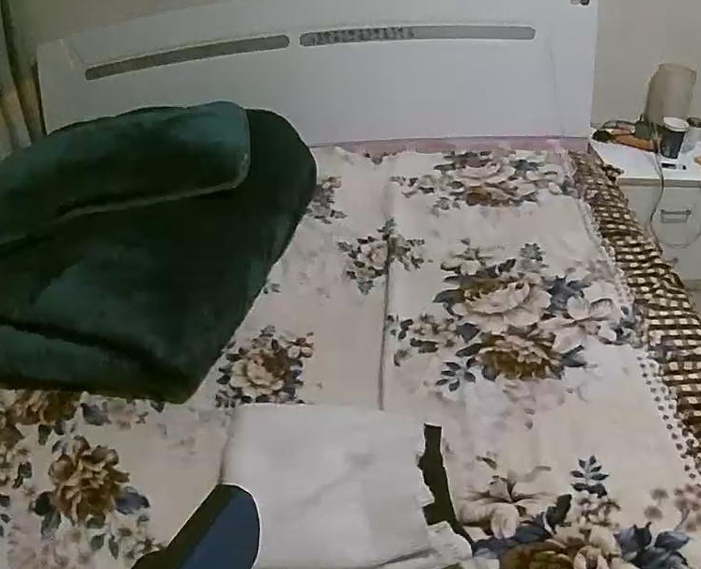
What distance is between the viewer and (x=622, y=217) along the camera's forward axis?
4.137 ft

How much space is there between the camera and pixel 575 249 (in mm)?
1175

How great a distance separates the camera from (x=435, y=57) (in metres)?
1.651

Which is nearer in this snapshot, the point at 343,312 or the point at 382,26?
the point at 343,312

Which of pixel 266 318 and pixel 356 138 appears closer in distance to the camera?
pixel 266 318

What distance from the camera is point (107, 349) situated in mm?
933

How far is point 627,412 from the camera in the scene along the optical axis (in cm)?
79.5

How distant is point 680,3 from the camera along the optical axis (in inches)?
59.22

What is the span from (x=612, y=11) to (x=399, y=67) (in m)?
0.698

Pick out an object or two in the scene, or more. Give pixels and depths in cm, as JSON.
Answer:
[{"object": "dark strip", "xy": [434, 470], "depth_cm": 71.6}]

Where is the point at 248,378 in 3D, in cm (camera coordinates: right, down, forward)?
(-17.5, 15.4, 96.1)

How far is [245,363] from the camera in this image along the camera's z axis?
993 millimetres

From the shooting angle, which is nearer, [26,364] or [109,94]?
[26,364]

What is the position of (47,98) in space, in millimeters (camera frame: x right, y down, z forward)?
(-1101, -647, 1772)

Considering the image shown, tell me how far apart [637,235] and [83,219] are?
1198mm

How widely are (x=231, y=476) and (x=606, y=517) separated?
489 millimetres

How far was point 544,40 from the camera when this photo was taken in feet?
5.246

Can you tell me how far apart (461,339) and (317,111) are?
1.042 metres
